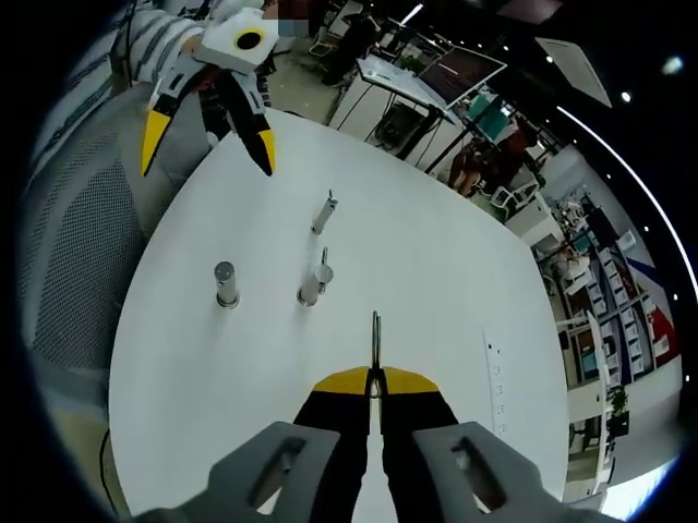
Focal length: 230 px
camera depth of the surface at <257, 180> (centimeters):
31.5
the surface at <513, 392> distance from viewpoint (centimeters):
36.6
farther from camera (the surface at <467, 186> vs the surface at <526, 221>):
surface at <526, 221>
